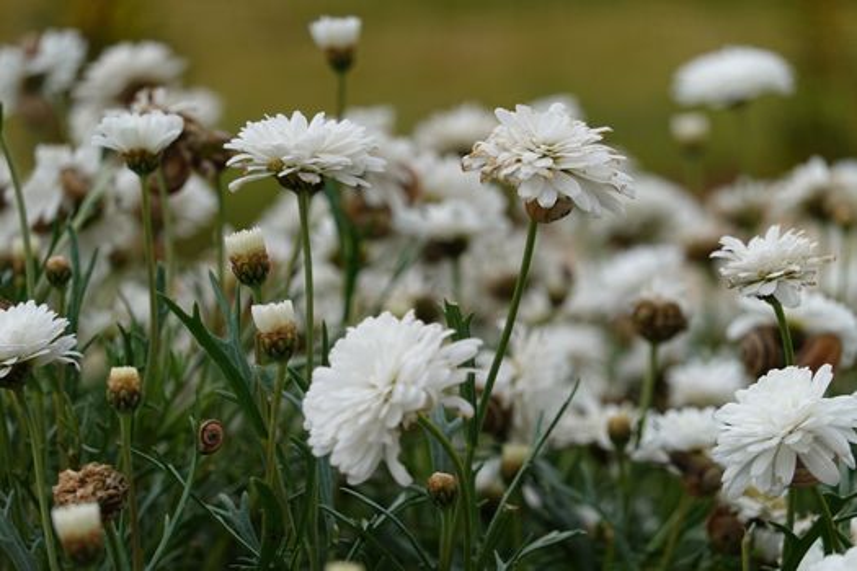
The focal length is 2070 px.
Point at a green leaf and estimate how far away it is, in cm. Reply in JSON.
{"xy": [224, 362], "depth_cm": 51.0}
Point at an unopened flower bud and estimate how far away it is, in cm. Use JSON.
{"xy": [80, 531], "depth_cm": 45.9}
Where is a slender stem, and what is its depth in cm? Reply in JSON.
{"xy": [150, 284], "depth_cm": 55.6}
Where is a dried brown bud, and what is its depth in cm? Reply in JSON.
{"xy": [93, 488], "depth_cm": 49.8}
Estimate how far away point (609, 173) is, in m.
0.501
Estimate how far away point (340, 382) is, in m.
0.465
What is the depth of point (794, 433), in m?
0.484
